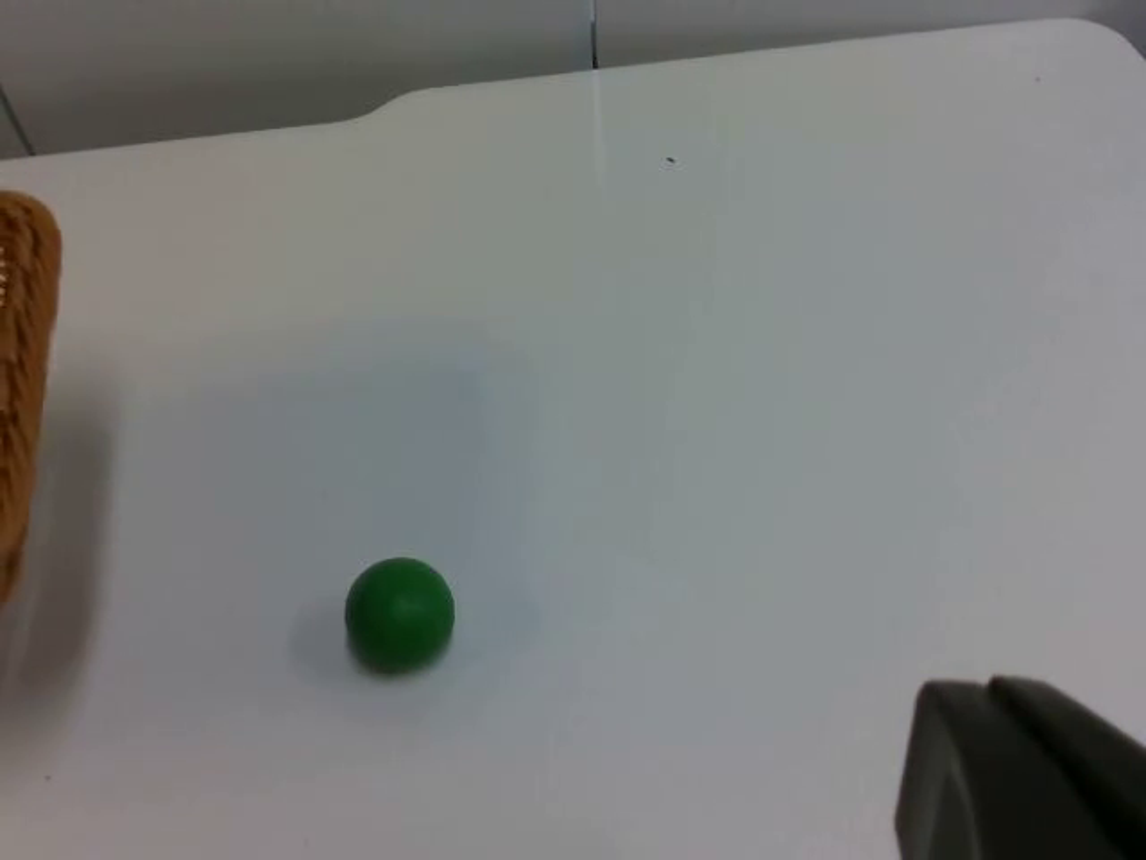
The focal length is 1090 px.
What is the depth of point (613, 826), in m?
0.396
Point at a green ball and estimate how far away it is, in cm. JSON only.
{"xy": [400, 601], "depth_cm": 42.5}
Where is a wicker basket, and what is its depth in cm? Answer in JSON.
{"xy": [29, 233], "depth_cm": 43.8}
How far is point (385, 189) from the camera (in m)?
0.671
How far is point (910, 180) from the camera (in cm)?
63.9
